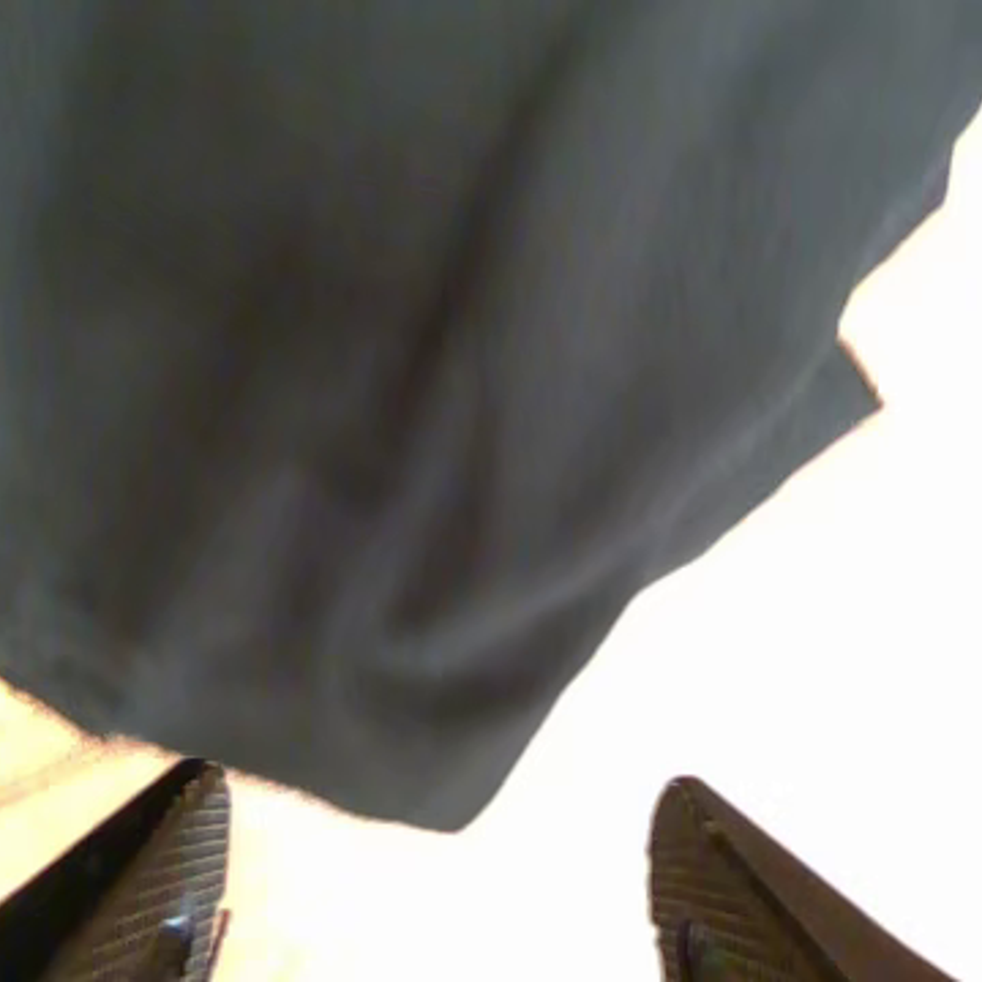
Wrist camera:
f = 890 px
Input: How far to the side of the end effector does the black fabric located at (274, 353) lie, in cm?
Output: 3.0cm to the left
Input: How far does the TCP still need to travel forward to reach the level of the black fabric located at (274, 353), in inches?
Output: 3.3in
